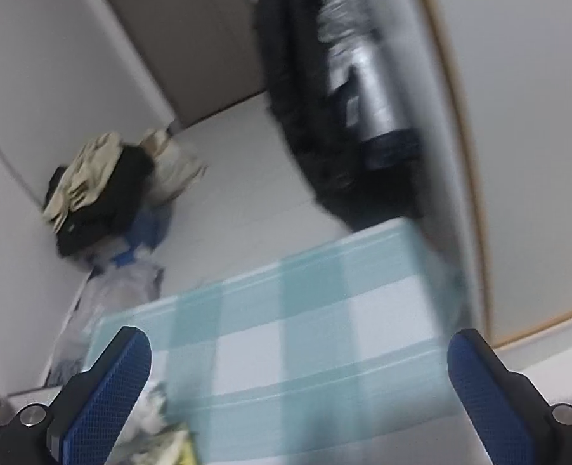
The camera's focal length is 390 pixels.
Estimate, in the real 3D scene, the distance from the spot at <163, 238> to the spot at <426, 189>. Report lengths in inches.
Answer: 49.0 inches or so.
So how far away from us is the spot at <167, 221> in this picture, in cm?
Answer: I'd say 164.6 centimetres.
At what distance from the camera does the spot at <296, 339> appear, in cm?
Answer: The camera is 35.7 centimetres from the spot at <296, 339>.
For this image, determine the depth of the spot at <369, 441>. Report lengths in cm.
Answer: Roughly 25.3 centimetres from the viewpoint.
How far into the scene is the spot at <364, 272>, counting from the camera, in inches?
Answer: Its depth is about 14.8 inches.
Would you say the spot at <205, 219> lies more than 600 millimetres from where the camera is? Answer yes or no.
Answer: yes
